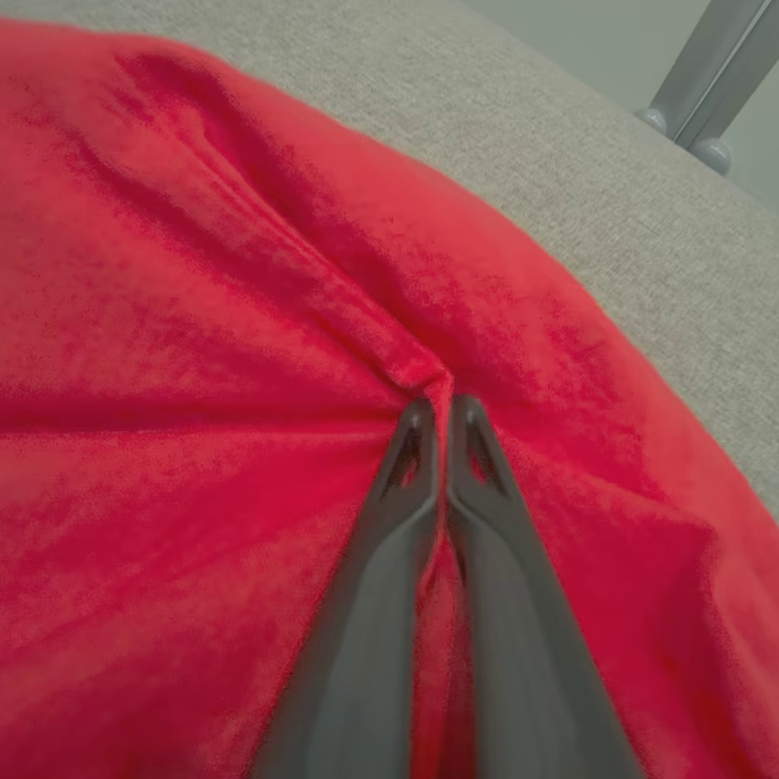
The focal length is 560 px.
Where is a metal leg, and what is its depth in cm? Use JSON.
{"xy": [733, 56], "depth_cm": 46.4}
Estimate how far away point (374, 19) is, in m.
0.23
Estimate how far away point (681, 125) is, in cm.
52.0
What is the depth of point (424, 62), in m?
0.22
